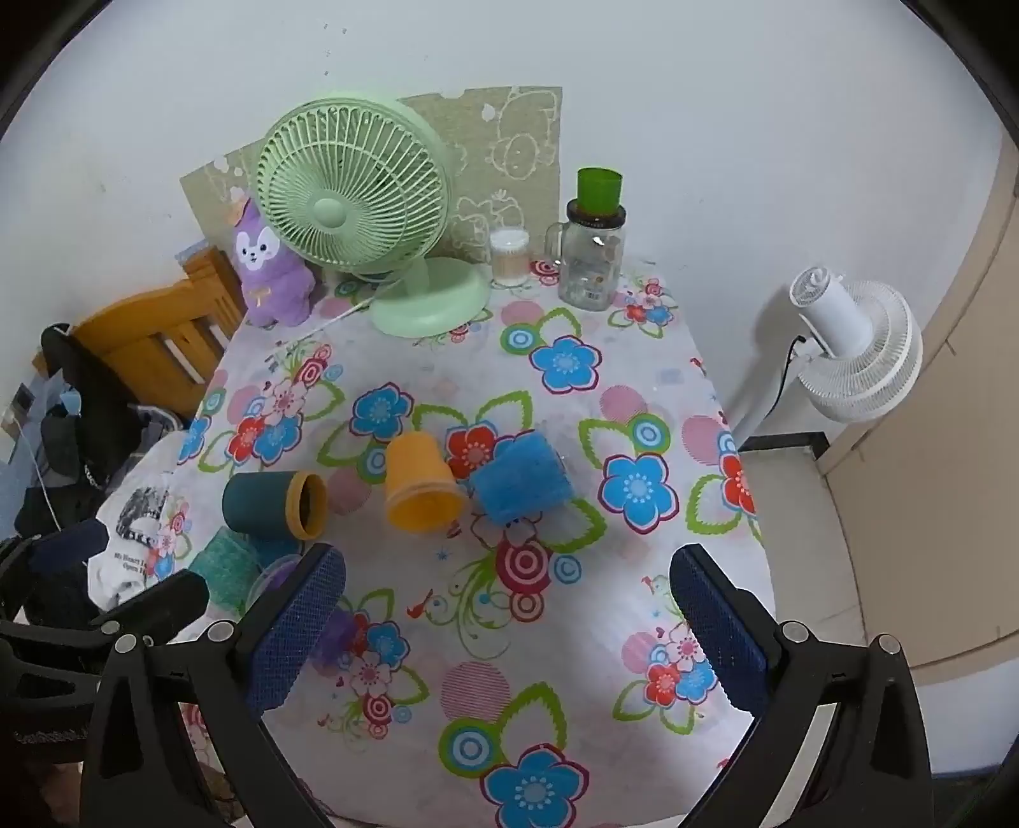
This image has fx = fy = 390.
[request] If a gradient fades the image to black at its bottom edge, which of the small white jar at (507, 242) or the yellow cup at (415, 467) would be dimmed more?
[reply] the yellow cup
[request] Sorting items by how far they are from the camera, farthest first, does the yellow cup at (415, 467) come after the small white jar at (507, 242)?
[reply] yes
